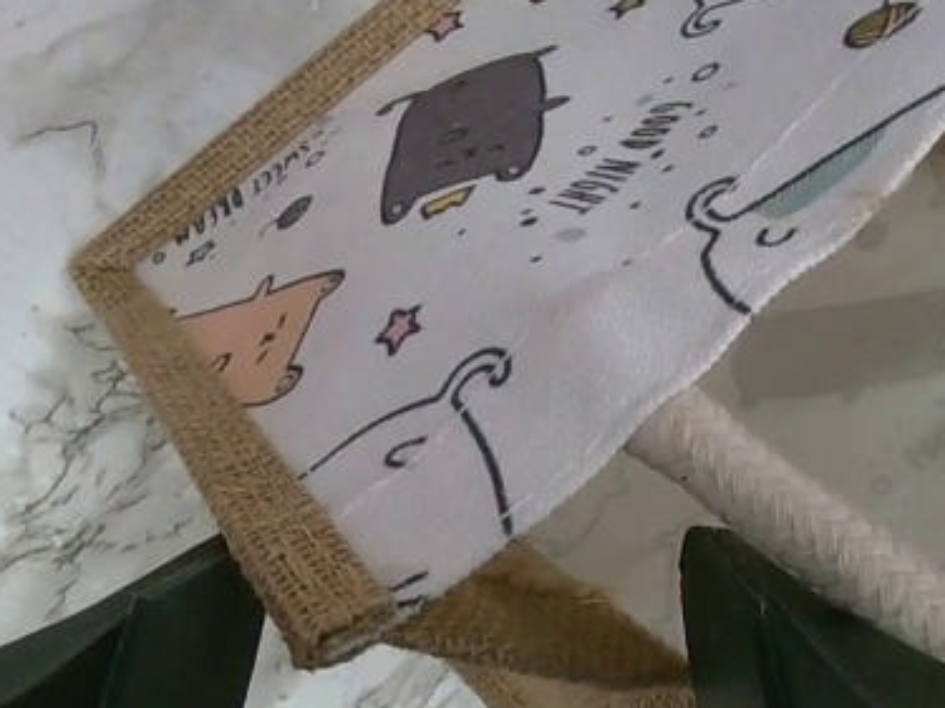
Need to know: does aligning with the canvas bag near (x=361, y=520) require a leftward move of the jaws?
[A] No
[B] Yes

B

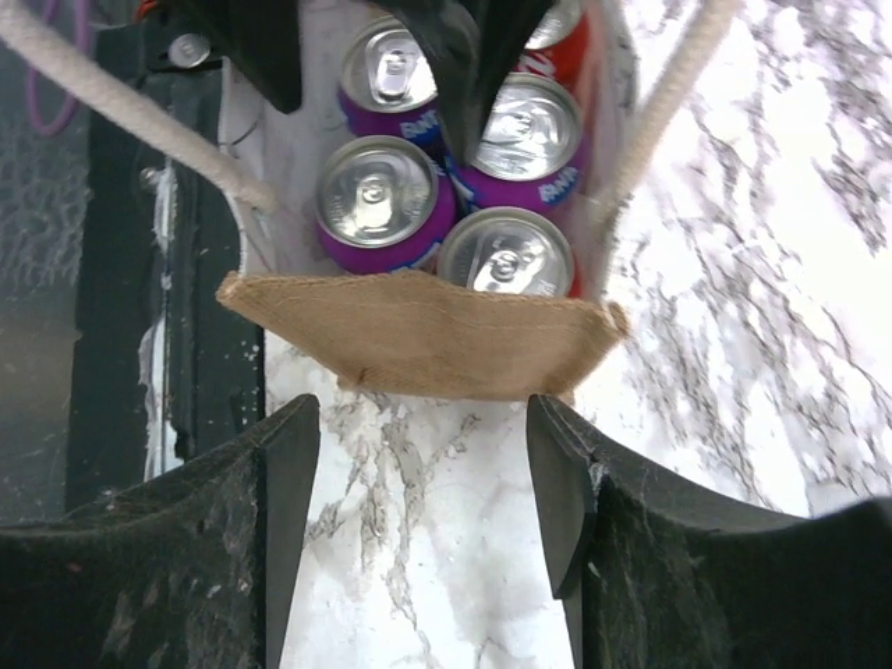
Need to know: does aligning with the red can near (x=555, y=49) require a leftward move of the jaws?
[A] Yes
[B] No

B

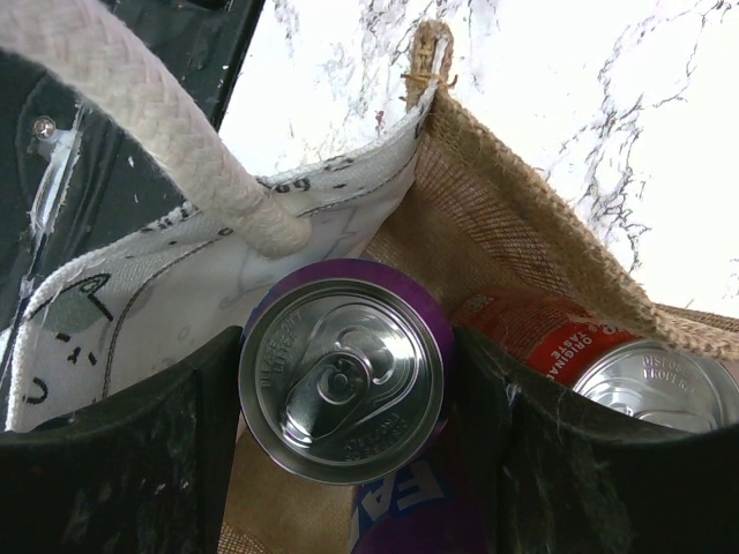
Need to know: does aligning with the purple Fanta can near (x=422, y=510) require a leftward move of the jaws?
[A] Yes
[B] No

B

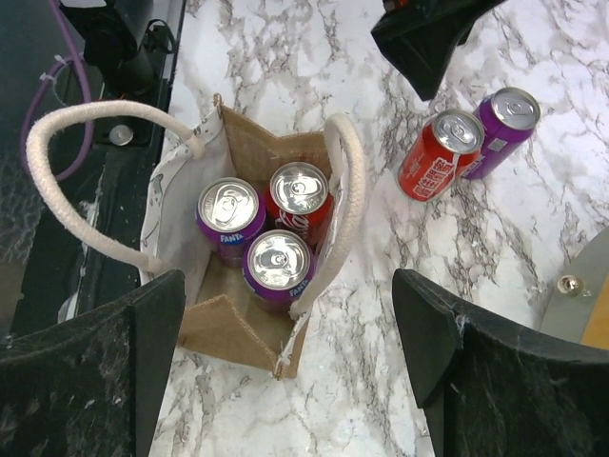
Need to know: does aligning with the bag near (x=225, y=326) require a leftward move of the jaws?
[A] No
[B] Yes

B

